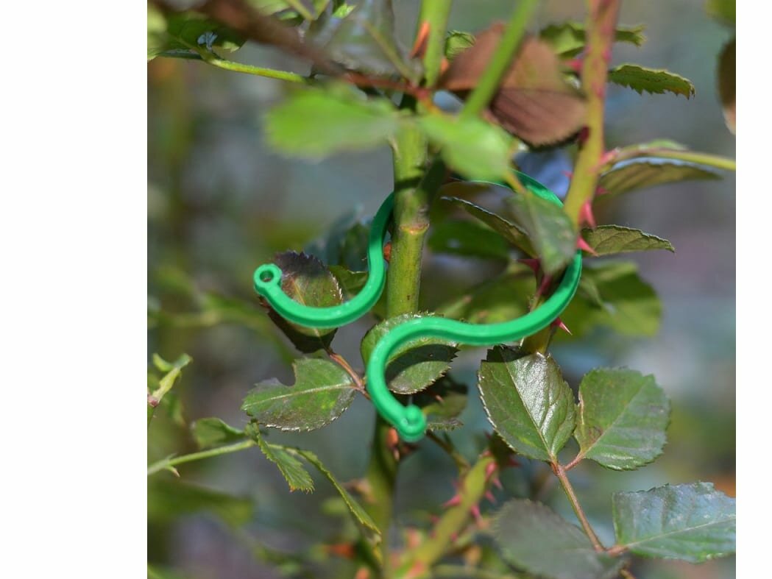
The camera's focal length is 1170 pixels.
Question: Which is farther out, the curved green plastic or pixel column 373, row 130?
Answer: the curved green plastic

Question: How long would a straight line from the green leaf at column 330, row 123 to the curved green plastic at column 416, row 326 be? A rough figure will do. Write numbers in words.
Answer: seven centimetres

Question: What is the depth value of the green leaf at column 330, row 123? A rough figure will do. Write numbers in words.
Answer: twenty-seven centimetres

Question: i need the depth for pixel column 319, row 382
A rough figure will do. Write numbers in words.
Answer: thirty-six centimetres

